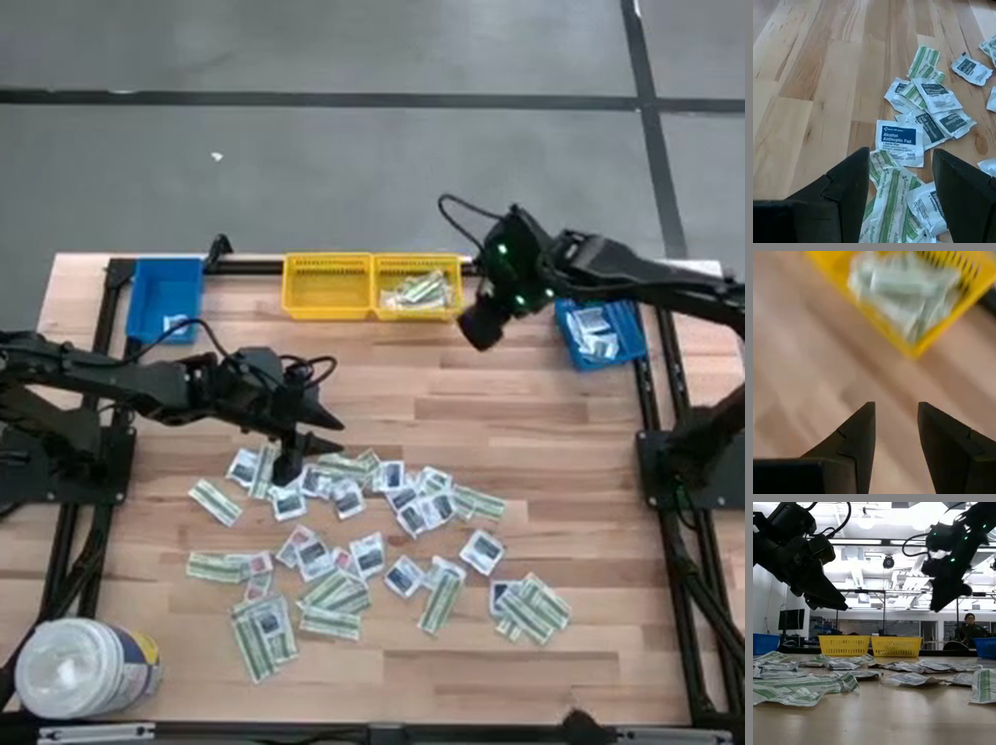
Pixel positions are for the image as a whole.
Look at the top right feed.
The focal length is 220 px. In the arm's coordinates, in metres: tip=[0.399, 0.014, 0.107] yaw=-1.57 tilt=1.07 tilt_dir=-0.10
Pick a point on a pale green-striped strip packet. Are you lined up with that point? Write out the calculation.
Pale green-striped strip packet: pixel (887, 196)
Spot straight below the gripper: (875, 220)
Gap right in the image: about 0.008 m
Gap up in the image: about 0.020 m
Image right, in the arm's axes = (cos(yaw), sin(yaw)) = (cos(-1.57), sin(-1.57)) = (0.001, -1.000)
Image up, in the arm's axes = (-sin(yaw), cos(yaw)) = (1.000, 0.001)
Move = gap right * image right + gap up * image up = 0.008 * (0.001, -1.000) + 0.020 * (1.000, 0.001) = (0.020, -0.008) m
Target = tip + move = (0.399, 0.014) + (0.020, -0.008) = (0.419, 0.006) m
Length of the move = sqrt(0.020^2 + (-0.008)^2) = 0.022 m
Lined up (within 0.02 m)? 0.022 >= 0.02, so no
